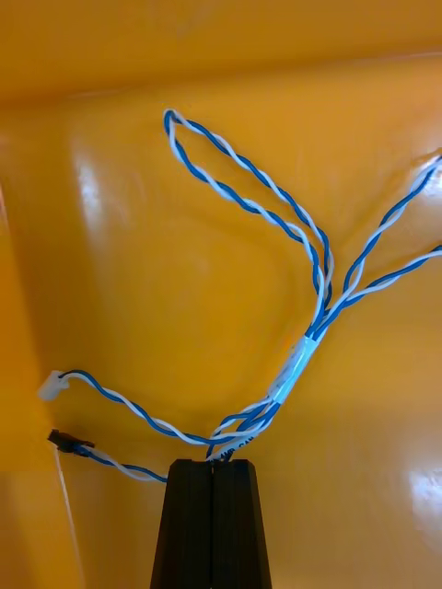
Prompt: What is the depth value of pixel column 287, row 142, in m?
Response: 0.096m

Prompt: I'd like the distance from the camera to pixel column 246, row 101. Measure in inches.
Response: 3.7in

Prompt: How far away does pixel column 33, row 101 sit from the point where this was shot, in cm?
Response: 9.7cm

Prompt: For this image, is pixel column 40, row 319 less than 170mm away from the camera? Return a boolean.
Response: True

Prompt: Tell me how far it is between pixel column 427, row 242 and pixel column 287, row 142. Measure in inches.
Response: 1.9in

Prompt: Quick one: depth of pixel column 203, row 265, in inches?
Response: 4.1in

